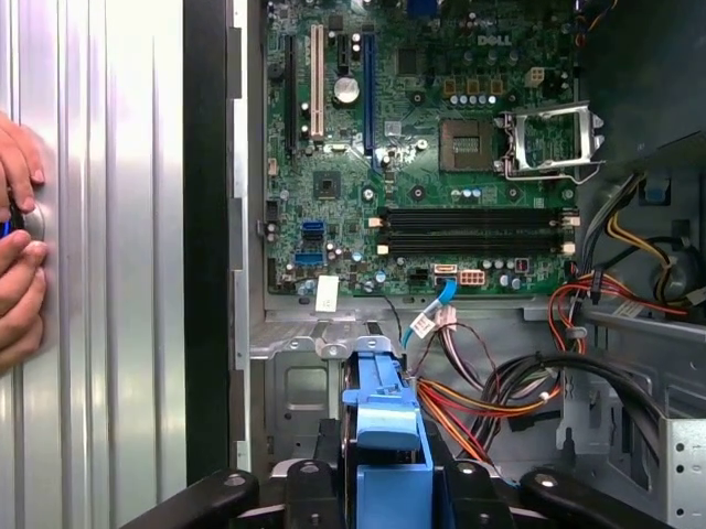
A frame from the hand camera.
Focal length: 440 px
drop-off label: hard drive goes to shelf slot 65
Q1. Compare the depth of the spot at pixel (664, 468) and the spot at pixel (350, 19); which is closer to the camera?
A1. the spot at pixel (664, 468)

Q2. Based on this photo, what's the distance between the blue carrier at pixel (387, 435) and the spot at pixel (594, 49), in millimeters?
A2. 347 millimetres

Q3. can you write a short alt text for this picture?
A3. an open desktop computer case seen from above, with its motherboard and loose cables showing and a gripper at the bottom edge.

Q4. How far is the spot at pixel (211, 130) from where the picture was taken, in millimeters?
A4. 188 millimetres

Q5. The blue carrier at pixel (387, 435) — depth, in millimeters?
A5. 119 millimetres

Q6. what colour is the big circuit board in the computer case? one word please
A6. green

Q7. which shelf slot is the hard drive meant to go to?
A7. the hard drive is meant to go to shelf slot 65.

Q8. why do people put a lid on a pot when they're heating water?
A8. a lid keeps the heat and steam in, so the water boils faster.

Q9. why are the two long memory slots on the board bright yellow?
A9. they aren't yellow, the two long memory slots are black.

